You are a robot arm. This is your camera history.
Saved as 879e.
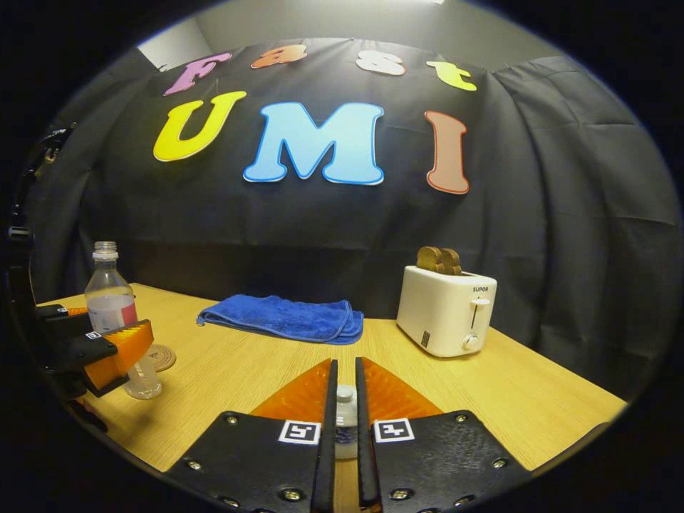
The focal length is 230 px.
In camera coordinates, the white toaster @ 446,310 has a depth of 327 millimetres.
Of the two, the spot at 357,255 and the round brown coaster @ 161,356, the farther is the spot at 357,255.
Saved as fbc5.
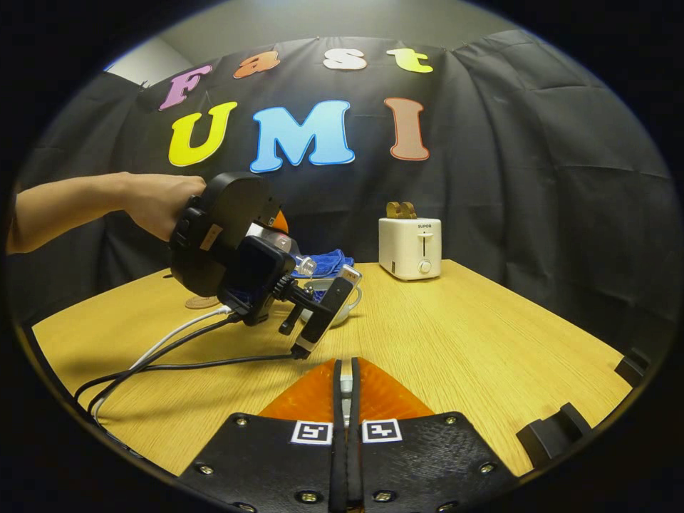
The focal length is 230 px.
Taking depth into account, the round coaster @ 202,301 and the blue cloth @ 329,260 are 376 millimetres apart.
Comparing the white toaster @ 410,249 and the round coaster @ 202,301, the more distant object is the white toaster.
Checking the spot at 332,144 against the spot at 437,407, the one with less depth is the spot at 437,407.
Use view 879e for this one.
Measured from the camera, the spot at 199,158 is 487 millimetres away.
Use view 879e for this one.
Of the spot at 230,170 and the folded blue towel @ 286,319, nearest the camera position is the folded blue towel @ 286,319.
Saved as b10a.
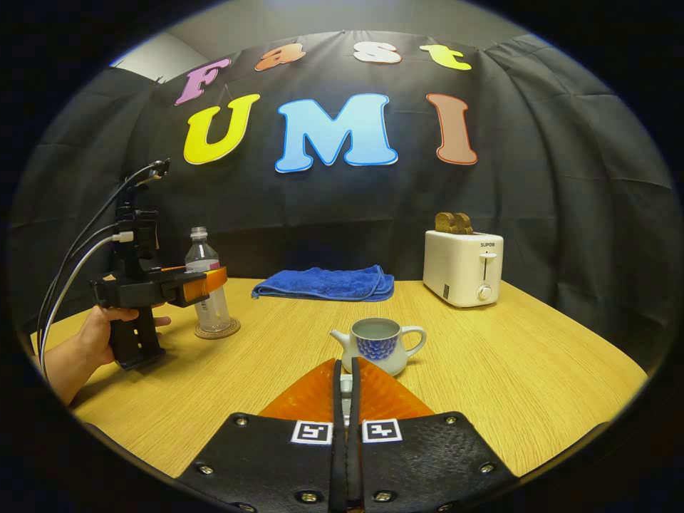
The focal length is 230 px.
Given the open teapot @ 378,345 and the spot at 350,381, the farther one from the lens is the open teapot @ 378,345.
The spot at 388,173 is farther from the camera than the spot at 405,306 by 132 millimetres.
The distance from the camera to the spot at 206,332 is 319 millimetres.
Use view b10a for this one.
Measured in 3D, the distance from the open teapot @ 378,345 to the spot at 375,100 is 739 millimetres.
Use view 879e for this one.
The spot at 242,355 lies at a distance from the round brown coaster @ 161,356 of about 140 millimetres.
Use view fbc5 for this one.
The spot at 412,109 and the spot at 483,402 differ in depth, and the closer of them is the spot at 483,402.
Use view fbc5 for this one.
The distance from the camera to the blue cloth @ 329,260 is 666 millimetres.
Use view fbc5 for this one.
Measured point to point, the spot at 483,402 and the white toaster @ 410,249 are 409 millimetres apart.
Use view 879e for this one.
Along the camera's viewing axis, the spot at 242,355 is 306 millimetres out.
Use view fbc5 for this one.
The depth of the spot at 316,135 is 658 millimetres.
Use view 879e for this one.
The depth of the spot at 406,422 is 61 millimetres.
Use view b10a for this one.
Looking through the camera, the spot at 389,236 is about 618 millimetres away.
